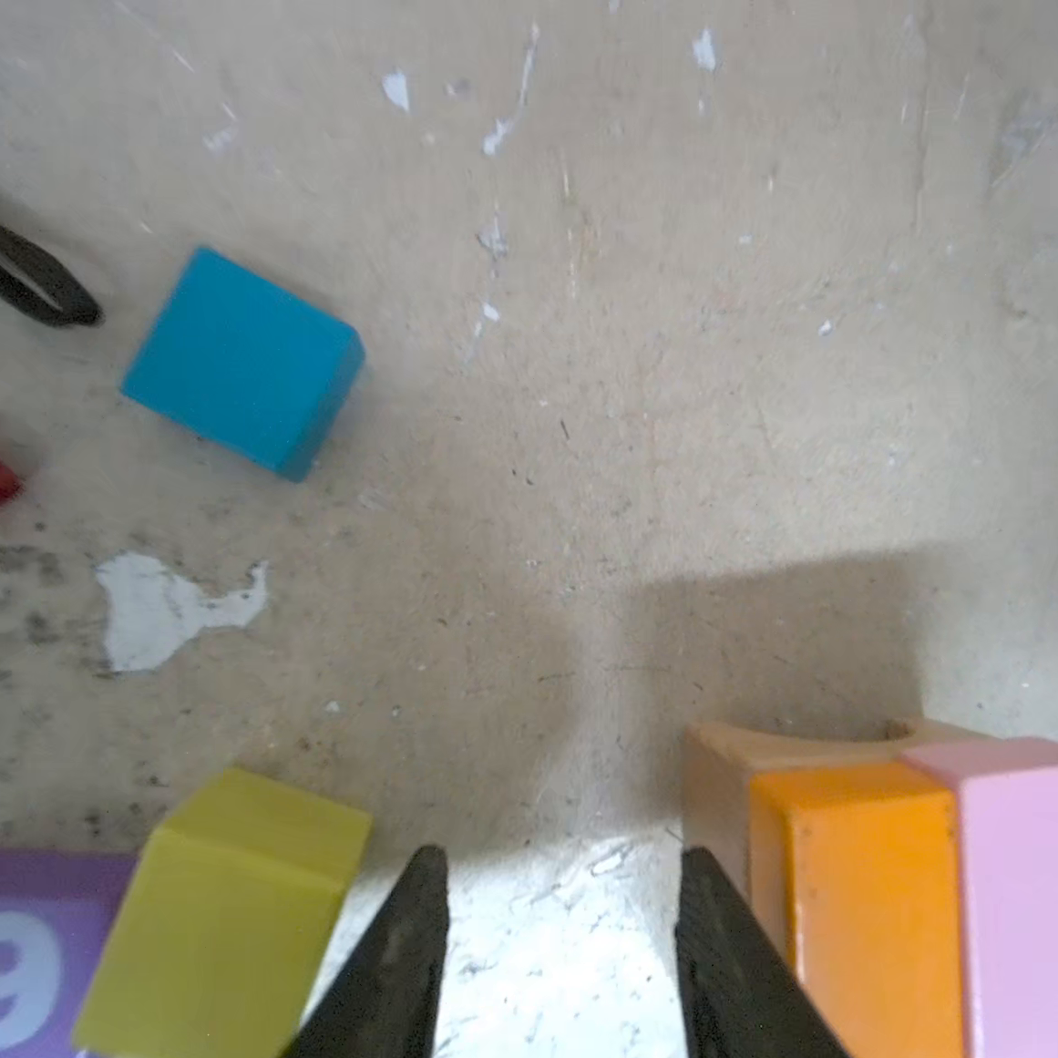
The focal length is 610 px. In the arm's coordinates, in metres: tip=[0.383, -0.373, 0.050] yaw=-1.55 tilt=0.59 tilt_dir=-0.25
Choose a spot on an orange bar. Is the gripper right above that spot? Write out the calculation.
Orange bar: at (854, 882)
Going straight down, the gripper lands at: (527, 819)
Error right in the picture ≈ 0.043 m
Error up in the picture ≈ 0.002 m
Picture right, in the arm's axes = (cos(yaw), sin(yaw)) = (cos(-1.55), sin(-1.55)) = (0.021, -1.000)
Picture up, in the arm's axes = (-sin(yaw), cos(yaw)) = (1.000, 0.021)
Move = error right × picture right + error up × picture up = 0.043 × (0.021, -1.000) + 0.002 × (1.000, 0.021) = (0.003, -0.043) m
New position = tip + move = (0.383, -0.373) + (0.003, -0.043) = (0.386, -0.416) m
Length of the move = √(0.003² + (-0.043)²) = 0.043 m
Lined up (within 0.02 m)? 0.043 ≥ 0.02, so no
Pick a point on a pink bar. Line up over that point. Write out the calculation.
Pink bar: at (1042, 924)
Going straight down, the gripper lands at: (527, 819)
Error right in the picture ≈ 0.076 m
Error up in the picture ≈ -0.006 m
Picture right, in the arm's axes = (cos(yaw), sin(yaw)) = (cos(-1.55), sin(-1.55)) = (0.021, -1.000)
Picture up, in the arm's axes = (-sin(yaw), cos(yaw)) = (1.000, 0.021)
Move = error right × picture right + error up × picture up = 0.076 × (0.021, -1.000) + (-0.006) × (1.000, 0.021) = (-0.004, -0.076) m
New position = tip + move = (0.383, -0.373) + (-0.004, -0.076) = (0.379, -0.449) m
Length of the move = √((-0.004)² + (-0.076)²) = 0.076 m
Already lined up (within 0.02 m)? 0.076 ≥ 0.02, so no
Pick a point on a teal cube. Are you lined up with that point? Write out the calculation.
Teal cube: at (247, 362)
Going straight down, the gripper lands at: (527, 819)
Error right in the picture ≈ -0.053 m
Error up in the picture ≈ 0.081 m
Picture right, in the arm's axes = (cos(yaw), sin(yaw)) = (cos(-1.55), sin(-1.55)) = (0.021, -1.000)
Picture up, in the arm's axes = (-sin(yaw), cos(yaw)) = (1.000, 0.021)
Move = error right × picture right + error up × picture up = -0.053 × (0.021, -1.000) + 0.081 × (1.000, 0.021) = (0.080, 0.055) m
New position = tip + move = (0.383, -0.373) + (0.080, 0.055) = (0.463, -0.318) m
Length of the move = √(0.080² + 0.055²) = 0.097 m
Lined up (within 0.02 m)? 0.097 ≥ 0.02, so no
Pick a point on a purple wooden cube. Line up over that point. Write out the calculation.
Purple wooden cube: at (10, 928)
Going straight down, the gripper lands at: (527, 819)
Error right in the picture ≈ -0.085 m
Error up in the picture ≈ -0.007 m
Picture right, in the arm's axes = (cos(yaw), sin(yaw)) = (cos(-1.55), sin(-1.55)) = (0.021, -1.000)
Picture up, in the arm's axes = (-sin(yaw), cos(yaw)) = (1.000, 0.021)
Move = error right × picture right + error up × picture up = -0.085 × (0.021, -1.000) + (-0.007) × (1.000, 0.021) = (-0.009, 0.085) m
New position = tip + move = (0.383, -0.373) + (-0.009, 0.085) = (0.374, -0.288) m
Length of the move = √((-0.009)² + 0.085²) = 0.085 m
Already lined up (within 0.02 m)? 0.085 ≥ 0.02, so no
